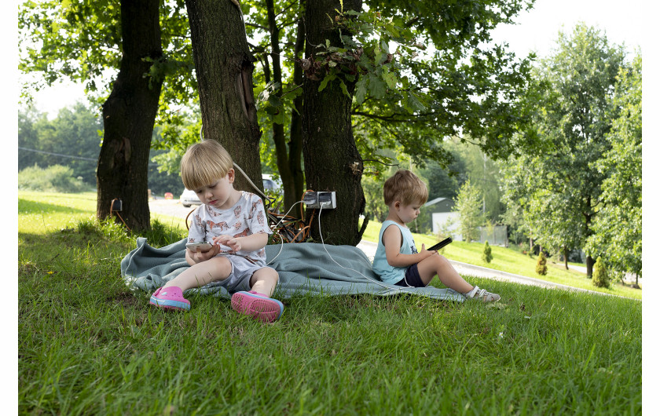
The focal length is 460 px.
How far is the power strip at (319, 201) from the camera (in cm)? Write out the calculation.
Edges: (302, 199), (336, 200)
True size parallel to the image plane ~ 35.2 cm
Apparent size = sqrt((336 - 302)**2 + (200 - 199)**2) = 34 px
Distance from the camera = focal length * true size / apparent size = 460 * 35.2 / 34 = 476.2 cm
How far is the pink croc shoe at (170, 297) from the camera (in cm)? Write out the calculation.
Edges: (149, 299), (190, 302)
True size parallel to the image plane ~ 22.6 cm
Apparent size = sqrt((190 - 149)**2 + (302 - 299)**2) = 41 px
Distance from the camera = focal length * true size / apparent size = 460 * 22.6 / 41 = 253.6 cm
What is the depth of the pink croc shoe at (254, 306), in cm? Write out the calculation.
Edges: (231, 297), (282, 314)
True size parallel to the image plane ~ 30.0 cm
Apparent size = sqrt((282 - 231)**2 + (314 - 297)**2) = 54 px
Distance from the camera = focal length * true size / apparent size = 460 * 30.0 / 54 = 255.6 cm
